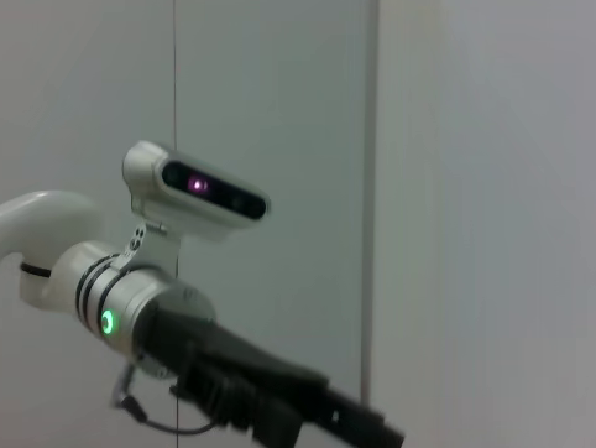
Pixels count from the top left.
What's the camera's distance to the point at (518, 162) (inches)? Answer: Close to 29.9 in.
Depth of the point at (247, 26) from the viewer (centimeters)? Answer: Somewhere near 119.2 cm.
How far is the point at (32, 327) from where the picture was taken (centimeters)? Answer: 130.6 cm, roughly.
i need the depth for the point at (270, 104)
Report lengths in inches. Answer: Maybe 47.8 in.
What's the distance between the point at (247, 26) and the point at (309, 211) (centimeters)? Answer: I'd say 31.1 cm.
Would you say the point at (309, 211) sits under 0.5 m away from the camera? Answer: No
